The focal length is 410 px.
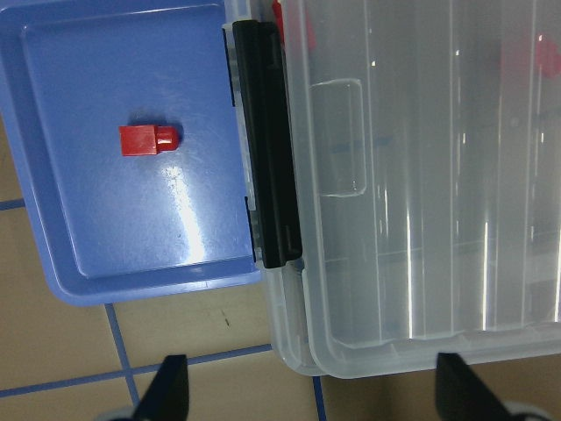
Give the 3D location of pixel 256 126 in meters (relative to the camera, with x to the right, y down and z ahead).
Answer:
(-0.020, -0.060, 0.290)

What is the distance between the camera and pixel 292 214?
0.311 m

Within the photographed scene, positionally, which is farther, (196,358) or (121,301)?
(196,358)

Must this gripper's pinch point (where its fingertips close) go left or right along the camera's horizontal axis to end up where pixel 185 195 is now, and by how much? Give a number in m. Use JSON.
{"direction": "left", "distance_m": 0.127}

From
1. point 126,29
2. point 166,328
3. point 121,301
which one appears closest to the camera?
point 126,29

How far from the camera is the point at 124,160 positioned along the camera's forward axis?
45.8 centimetres

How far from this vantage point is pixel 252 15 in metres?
0.278

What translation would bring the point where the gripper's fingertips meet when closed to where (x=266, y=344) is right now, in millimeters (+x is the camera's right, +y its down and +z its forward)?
(-34, 114, 360)

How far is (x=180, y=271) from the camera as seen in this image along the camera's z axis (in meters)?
0.485

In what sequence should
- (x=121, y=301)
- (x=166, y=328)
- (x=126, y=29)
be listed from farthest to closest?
(x=166, y=328), (x=121, y=301), (x=126, y=29)

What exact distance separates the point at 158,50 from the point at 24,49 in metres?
0.139

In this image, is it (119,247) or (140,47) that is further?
(119,247)

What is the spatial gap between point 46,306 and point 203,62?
34.6 cm

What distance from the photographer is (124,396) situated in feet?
1.723

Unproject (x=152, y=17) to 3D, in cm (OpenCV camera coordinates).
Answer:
(-13.9, -20.3, 42.7)

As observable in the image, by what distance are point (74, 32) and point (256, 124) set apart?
0.274 meters

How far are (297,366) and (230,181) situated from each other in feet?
0.737

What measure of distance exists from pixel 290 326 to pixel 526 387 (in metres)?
0.430

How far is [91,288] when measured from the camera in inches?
18.61

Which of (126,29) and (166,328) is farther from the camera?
(166,328)

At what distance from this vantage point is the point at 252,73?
0.926 ft

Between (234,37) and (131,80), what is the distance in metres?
0.210

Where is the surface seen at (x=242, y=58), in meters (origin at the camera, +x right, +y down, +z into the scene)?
(-0.029, -0.105, 0.280)

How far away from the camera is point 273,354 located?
52.4cm

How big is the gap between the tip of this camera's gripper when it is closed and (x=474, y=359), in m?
0.230

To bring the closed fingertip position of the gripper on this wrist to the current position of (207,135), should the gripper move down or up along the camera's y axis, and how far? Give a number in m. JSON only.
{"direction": "up", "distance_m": 0.143}

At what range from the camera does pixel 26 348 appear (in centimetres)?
50.3
